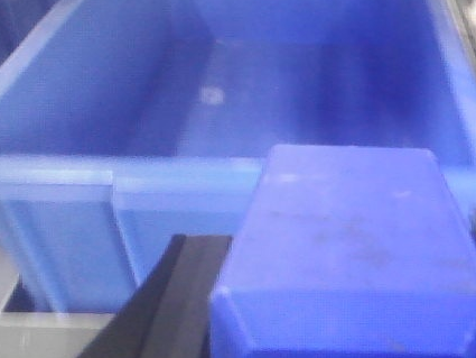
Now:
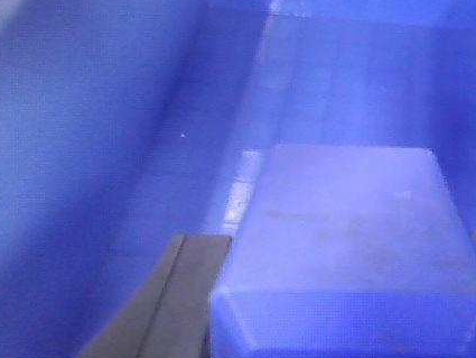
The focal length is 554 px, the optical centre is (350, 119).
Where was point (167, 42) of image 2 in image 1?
[147, 50]
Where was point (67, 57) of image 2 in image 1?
[97, 32]
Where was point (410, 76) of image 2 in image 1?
[308, 70]
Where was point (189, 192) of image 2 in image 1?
[164, 132]
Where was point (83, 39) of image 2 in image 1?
[104, 26]
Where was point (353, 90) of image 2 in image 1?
[271, 78]
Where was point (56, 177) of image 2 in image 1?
[90, 96]
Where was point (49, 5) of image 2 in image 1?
[90, 0]
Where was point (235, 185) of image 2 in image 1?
[194, 128]
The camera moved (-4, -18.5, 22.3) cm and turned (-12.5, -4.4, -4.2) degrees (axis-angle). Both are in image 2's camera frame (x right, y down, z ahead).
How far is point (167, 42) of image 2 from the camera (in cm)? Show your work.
Same point in image 1: (147, 50)
Lens distortion: small
Without the rotation = (147, 50) rotated by (12.5, 4.4, 4.2) degrees = (195, -89)
Shift in y = -89 − 42 = -131 px
Pixels from centre = -89 − 119 = -208 px
Depth = (focal length × move down − pixels from centre × move ahead) / shift = (554 × (-18.5) − (-208) × 22.3) / (-131) = (-10249 − (-4638.4)) / (-131) = -5610.6 / (-131) = 42.8 cm
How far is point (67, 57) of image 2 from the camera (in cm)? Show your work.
Same point in image 1: (97, 32)
Lens distortion: small
Without the rotation = (97, 32) rotated by (12.5, 4.4, 4.2) degrees = (144, -111)
Shift in y = -111 − 57 = -168 px
Pixels from centre = -111 − 119 = -230 px
Depth = (focal length × move down − pixels from centre × move ahead) / shift = (554 × (-18.5) − (-230) × 22.3) / (-168) = (-10249 − (-5129)) / (-168) = -5120 / (-168) = 30.5 cm
